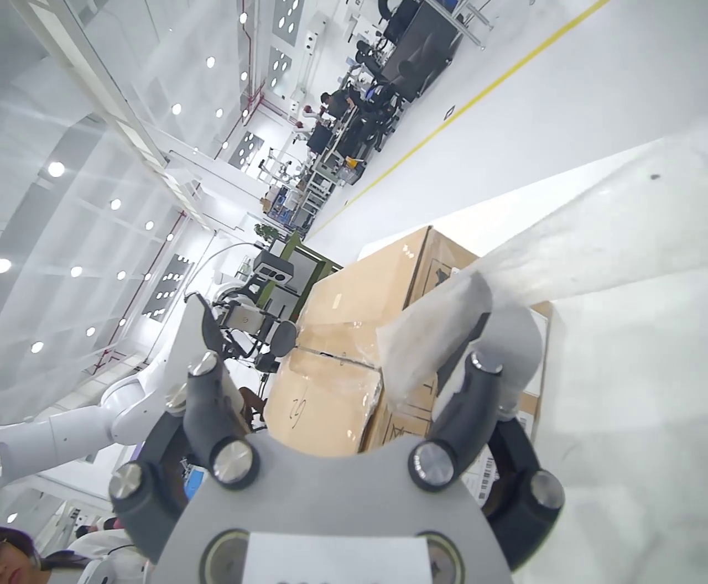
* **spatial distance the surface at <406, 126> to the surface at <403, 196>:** 1.54 metres
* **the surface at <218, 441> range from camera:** 0.06 metres
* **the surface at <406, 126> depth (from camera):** 3.37 metres
